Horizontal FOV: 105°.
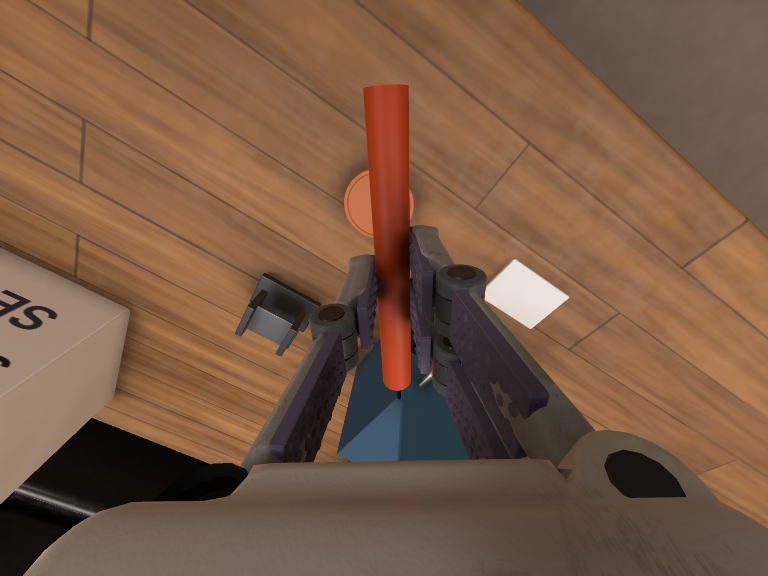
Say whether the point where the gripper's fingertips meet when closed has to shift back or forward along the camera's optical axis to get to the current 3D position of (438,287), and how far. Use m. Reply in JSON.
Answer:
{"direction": "back", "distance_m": 0.042}

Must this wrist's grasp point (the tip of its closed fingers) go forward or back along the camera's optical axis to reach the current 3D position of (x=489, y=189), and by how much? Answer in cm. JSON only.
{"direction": "forward", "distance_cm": 31.4}

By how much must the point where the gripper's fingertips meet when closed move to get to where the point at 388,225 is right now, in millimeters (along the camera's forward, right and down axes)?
(-12, -2, -25)

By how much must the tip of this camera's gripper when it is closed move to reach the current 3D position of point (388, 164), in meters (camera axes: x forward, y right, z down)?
(-0.023, -0.003, -0.045)

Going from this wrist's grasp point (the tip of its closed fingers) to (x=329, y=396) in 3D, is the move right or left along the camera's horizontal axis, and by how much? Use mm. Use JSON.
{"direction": "left", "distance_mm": 19}

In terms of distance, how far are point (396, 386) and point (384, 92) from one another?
0.14 metres

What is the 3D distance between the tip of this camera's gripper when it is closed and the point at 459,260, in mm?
400

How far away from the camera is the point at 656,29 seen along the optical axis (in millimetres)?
931

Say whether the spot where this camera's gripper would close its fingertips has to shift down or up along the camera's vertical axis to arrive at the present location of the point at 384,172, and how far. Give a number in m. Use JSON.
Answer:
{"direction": "up", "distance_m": 0.043}

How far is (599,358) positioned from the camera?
587 mm

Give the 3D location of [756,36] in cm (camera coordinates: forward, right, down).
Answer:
(91.8, 115.3, -77.8)

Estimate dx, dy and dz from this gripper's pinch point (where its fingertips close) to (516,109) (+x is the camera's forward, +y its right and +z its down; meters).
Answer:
(0.260, 0.170, -0.235)

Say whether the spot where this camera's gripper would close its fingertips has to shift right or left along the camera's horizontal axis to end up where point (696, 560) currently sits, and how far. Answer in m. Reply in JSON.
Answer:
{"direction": "right", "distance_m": 0.025}

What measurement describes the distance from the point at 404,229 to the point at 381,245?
1.2cm

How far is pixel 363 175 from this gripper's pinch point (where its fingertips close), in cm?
32.9

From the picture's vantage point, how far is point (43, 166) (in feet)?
1.61

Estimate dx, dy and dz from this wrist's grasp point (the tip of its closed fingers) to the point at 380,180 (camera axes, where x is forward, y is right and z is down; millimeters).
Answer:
(-19, -6, -40)

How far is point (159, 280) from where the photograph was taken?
0.59m

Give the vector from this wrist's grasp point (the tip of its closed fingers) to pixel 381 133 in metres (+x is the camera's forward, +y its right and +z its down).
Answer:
(-0.027, -0.005, -0.054)
